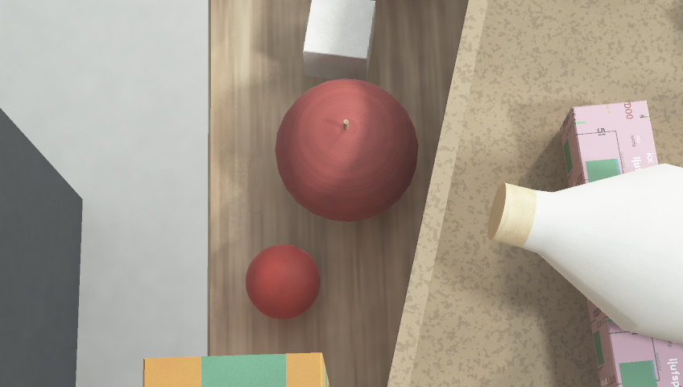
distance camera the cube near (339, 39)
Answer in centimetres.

around 62.7 centimetres

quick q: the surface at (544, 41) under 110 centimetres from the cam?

yep

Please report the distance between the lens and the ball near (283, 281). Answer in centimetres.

around 58.2 centimetres

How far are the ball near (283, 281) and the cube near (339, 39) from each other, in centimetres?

around 15.1 centimetres

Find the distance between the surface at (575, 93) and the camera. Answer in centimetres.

around 65.3 centimetres

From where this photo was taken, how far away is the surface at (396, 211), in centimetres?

around 63.6 centimetres

